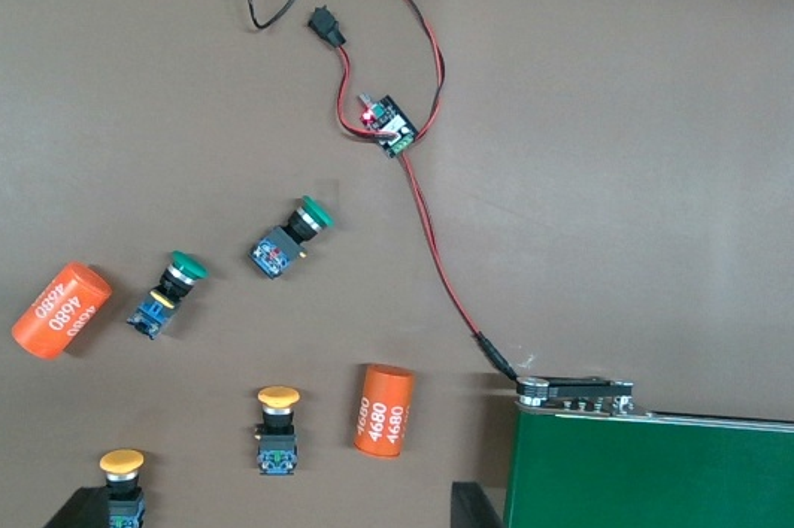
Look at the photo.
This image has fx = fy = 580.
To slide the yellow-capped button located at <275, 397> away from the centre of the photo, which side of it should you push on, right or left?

right

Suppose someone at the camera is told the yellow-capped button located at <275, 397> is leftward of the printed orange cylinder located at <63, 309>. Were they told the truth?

no

